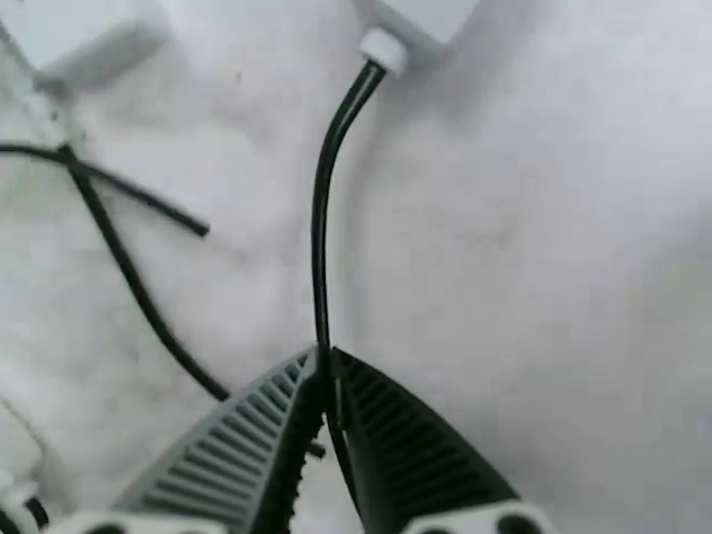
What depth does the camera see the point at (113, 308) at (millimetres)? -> 149 millimetres
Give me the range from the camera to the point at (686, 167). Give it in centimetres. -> 13.2 centimetres
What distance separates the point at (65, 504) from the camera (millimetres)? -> 181 millimetres
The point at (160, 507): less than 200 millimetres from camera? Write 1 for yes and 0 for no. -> 1
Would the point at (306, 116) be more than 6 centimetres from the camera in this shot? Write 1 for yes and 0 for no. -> 1
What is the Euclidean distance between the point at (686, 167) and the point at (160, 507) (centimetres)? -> 14.1 centimetres
